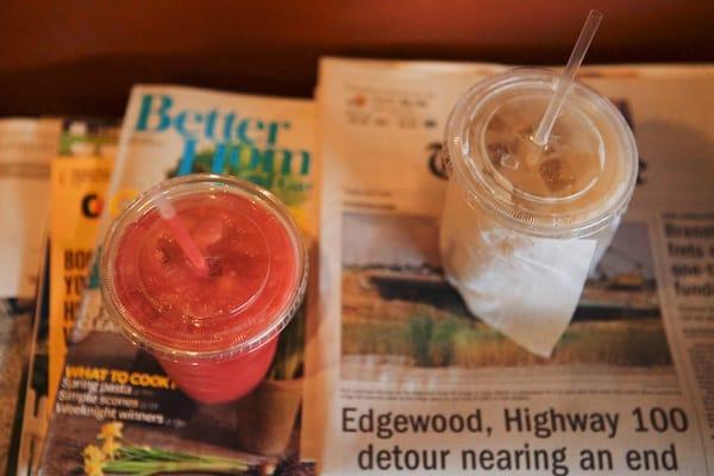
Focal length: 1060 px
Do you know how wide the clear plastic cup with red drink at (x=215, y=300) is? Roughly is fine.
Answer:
10 cm
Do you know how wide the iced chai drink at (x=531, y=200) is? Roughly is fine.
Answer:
9 cm
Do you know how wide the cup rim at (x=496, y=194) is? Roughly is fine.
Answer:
10 cm
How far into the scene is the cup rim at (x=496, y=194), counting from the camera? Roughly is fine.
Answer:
52 cm
